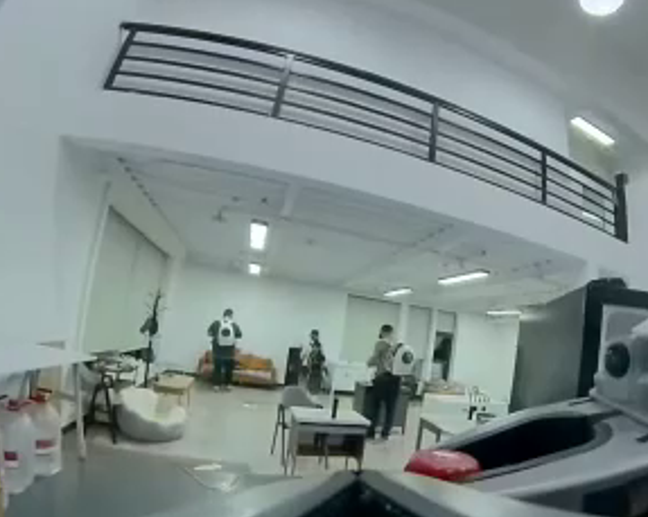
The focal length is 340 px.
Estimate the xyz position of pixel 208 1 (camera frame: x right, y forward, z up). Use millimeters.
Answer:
(-1253, 3184, 2766)

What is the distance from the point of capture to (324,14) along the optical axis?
3434 mm

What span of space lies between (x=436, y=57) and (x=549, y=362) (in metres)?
4.281

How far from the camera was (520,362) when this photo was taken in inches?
22.28

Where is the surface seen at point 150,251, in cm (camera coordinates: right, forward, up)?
(-311.3, 583.6, 16.9)

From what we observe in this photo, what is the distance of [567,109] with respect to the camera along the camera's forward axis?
4.387 metres

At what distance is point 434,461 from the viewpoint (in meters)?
0.124

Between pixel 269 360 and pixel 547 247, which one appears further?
pixel 269 360

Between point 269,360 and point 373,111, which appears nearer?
point 373,111

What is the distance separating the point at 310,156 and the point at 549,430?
2.869m

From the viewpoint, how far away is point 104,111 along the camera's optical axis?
2.546m

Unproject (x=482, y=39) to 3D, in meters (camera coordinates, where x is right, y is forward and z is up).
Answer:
(1.969, 3.818, 2.910)

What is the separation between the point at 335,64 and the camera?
10.585ft

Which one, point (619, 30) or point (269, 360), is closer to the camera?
point (619, 30)

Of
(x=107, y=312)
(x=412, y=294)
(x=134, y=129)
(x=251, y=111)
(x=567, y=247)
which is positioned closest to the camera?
(x=134, y=129)

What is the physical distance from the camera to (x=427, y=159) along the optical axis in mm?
3284

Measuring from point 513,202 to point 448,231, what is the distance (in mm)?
880

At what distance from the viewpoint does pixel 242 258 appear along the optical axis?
6211mm

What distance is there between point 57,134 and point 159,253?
4225mm

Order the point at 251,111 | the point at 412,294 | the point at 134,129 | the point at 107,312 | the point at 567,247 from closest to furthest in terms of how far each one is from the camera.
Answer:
the point at 134,129 < the point at 251,111 < the point at 567,247 < the point at 107,312 < the point at 412,294

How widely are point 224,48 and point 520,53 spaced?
370.7cm

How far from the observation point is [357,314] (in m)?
6.292

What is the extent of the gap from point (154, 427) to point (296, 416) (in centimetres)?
184.2
